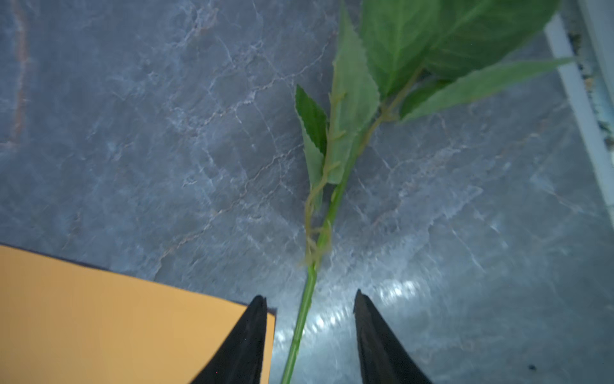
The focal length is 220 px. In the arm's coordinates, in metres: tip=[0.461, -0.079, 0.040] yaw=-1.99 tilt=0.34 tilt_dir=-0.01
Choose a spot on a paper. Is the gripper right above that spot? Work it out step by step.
Paper: pixel (92, 325)
Going straight down, the gripper lands at: (313, 274)
Gap right in the picture ~ -0.153 m
Gap up in the picture ~ -0.047 m
Picture right, in the arm's axes = (cos(yaw), sin(yaw)) = (cos(-1.99), sin(-1.99)) = (-0.407, -0.913)
Picture up, in the arm's axes = (-sin(yaw), cos(yaw)) = (0.913, -0.407)
Move = gap right * picture right + gap up * picture up = -0.153 * (-0.407, -0.913) + (-0.047) * (0.913, -0.407) = (0.019, 0.159) m
New position = tip + move = (0.461, -0.079) + (0.019, 0.159) = (0.480, 0.080) m
Distance to move = sqrt(0.019**2 + 0.159**2) = 0.160 m
Lined up (within 0.02 m)? 0.160 >= 0.02, so no
